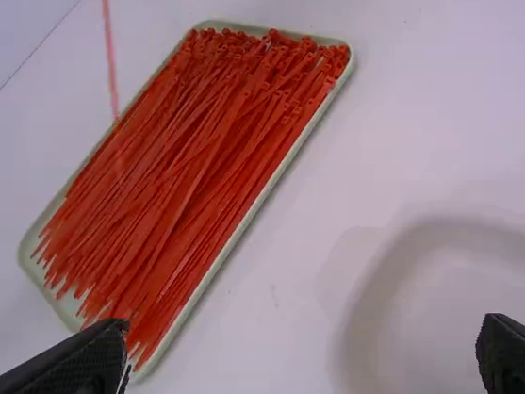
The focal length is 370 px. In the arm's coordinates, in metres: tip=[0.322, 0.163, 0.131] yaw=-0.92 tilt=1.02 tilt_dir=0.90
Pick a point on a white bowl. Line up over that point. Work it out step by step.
White bowl: at (469, 290)
Going straight down, the gripper lands at: (403, 380)
Gap right in the image: about 0.049 m
Gap up in the image: about 0.051 m
Image right, in the arm's axes = (cos(yaw), sin(yaw)) = (cos(-0.92), sin(-0.92)) = (0.606, -0.796)
Image up, in the arm's axes = (-sin(yaw), cos(yaw)) = (0.796, 0.606)
Move = gap right * image right + gap up * image up = 0.049 * (0.606, -0.796) + 0.051 * (0.796, 0.606) = (0.070, -0.008) m
Goal = tip + move = (0.322, 0.163) + (0.070, -0.008) = (0.392, 0.155) m
Length of the move = sqrt(0.070^2 + (-0.008)^2) = 0.070 m
Lined up already (within 0.02 m)? 0.070 >= 0.02, so no
